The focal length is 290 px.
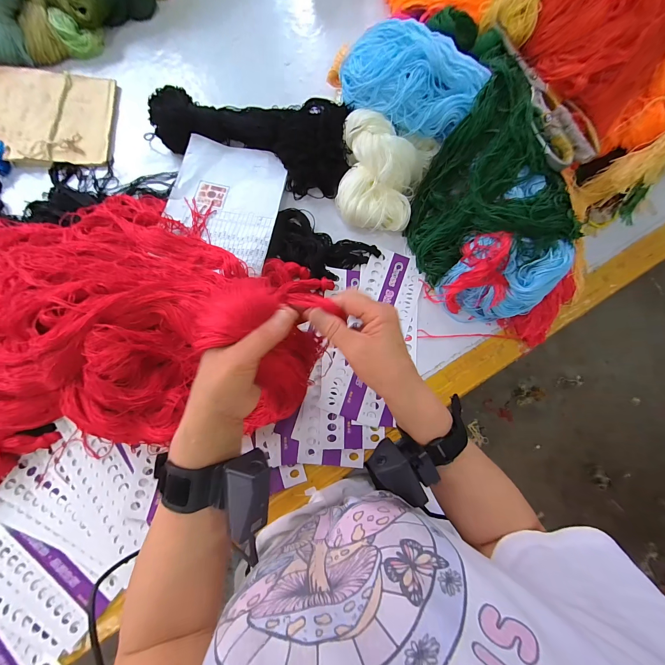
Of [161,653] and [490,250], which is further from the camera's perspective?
[490,250]

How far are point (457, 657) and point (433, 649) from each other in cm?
1.1

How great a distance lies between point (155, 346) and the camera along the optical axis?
34.1 centimetres

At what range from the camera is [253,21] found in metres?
0.492

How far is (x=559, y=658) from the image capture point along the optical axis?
153 millimetres

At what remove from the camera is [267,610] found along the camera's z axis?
0.610 feet

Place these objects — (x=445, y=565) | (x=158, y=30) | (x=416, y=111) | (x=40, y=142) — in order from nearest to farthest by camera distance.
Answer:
1. (x=445, y=565)
2. (x=416, y=111)
3. (x=40, y=142)
4. (x=158, y=30)

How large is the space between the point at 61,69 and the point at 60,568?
702 millimetres

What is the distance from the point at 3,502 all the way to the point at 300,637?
16.50 inches

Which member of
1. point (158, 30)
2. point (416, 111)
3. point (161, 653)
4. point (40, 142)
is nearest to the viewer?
point (161, 653)

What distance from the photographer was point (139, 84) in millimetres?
453

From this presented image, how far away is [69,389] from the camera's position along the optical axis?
1.049 feet

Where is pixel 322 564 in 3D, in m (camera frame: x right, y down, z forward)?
(-0.007, 0.174, 0.214)

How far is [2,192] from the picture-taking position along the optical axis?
41.2cm

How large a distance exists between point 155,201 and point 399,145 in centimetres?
33.8

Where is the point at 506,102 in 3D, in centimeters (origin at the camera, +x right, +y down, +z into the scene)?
(20.2, -26.7, 33.1)

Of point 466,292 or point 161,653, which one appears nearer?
point 161,653

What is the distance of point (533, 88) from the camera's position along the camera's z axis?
36.3 centimetres

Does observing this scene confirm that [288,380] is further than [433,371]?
No

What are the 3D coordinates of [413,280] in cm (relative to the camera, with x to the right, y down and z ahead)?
(11.7, -7.5, 41.3)

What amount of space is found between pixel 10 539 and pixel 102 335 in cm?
28.4

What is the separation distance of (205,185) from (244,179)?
2.17 inches

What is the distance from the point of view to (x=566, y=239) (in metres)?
0.347
